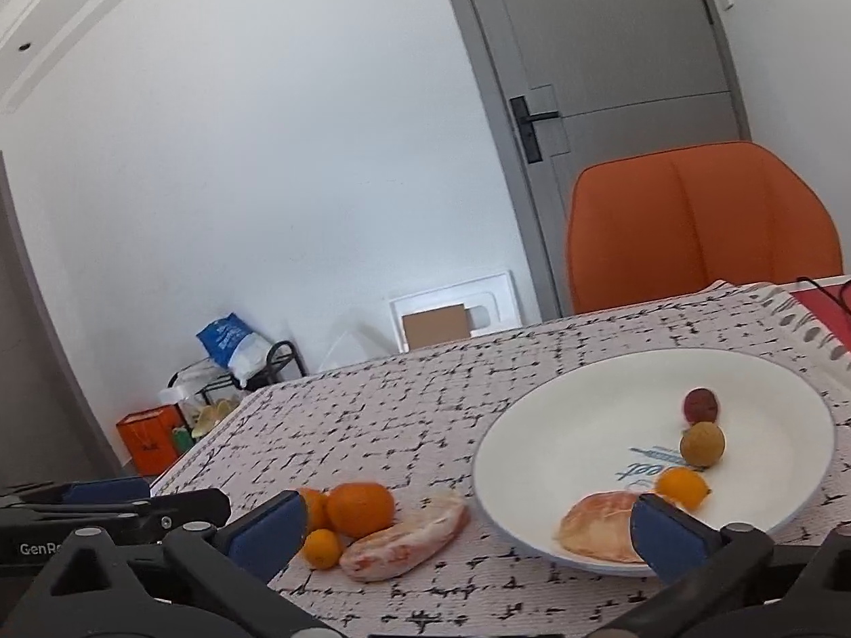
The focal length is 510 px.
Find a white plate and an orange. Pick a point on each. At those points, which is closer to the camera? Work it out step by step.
White plate: pixel (608, 424), depth ≈ 33.2 cm
Orange: pixel (359, 509), depth ≈ 29.6 cm
Depths: 29.6 < 33.2
Answer: orange
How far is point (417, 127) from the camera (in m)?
1.606
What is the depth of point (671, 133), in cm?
146.6
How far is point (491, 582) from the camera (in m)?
0.247
